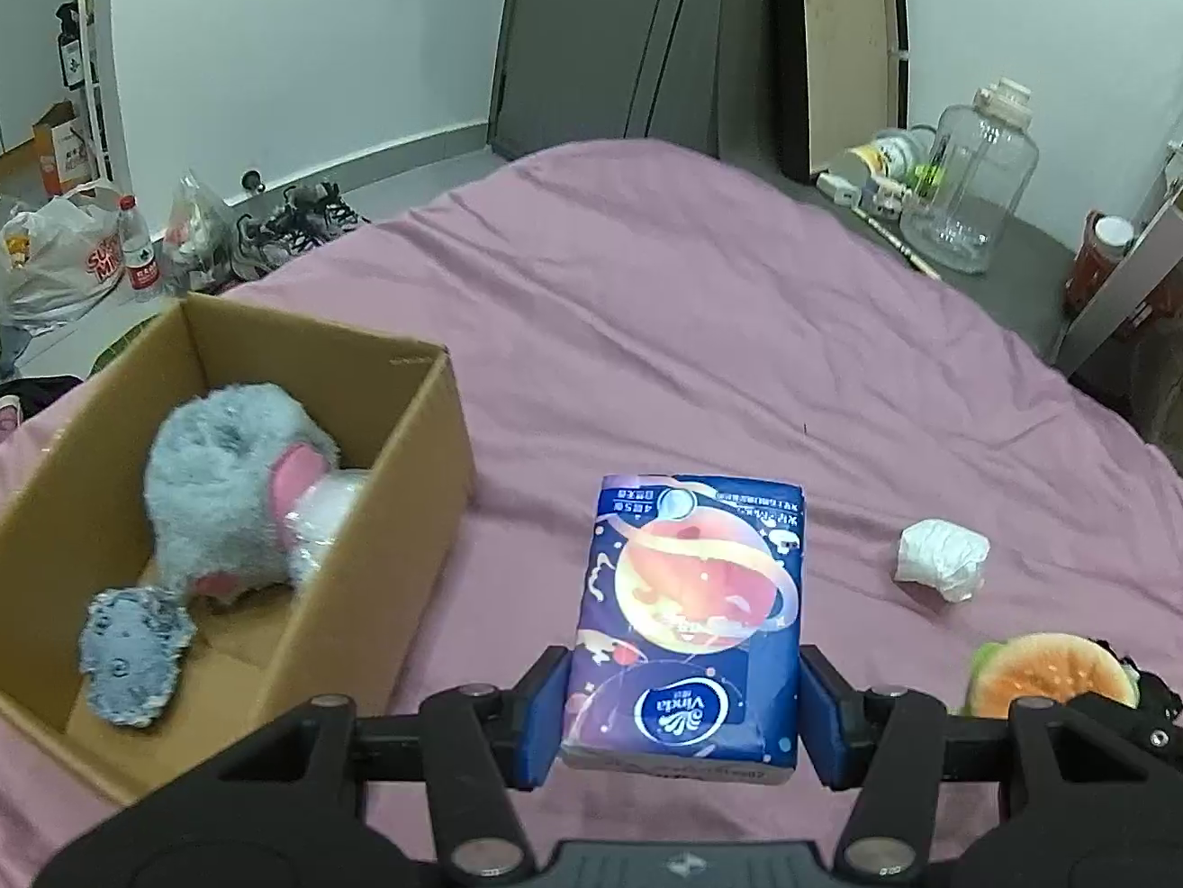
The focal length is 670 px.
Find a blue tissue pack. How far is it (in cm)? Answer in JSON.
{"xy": [689, 629], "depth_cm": 13.4}
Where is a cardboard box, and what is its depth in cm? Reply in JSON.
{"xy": [313, 629], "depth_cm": 17.7}
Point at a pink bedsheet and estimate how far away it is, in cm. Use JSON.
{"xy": [634, 308], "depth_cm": 43.6}
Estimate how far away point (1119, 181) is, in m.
0.76
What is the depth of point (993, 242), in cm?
66.3
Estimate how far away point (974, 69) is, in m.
0.81
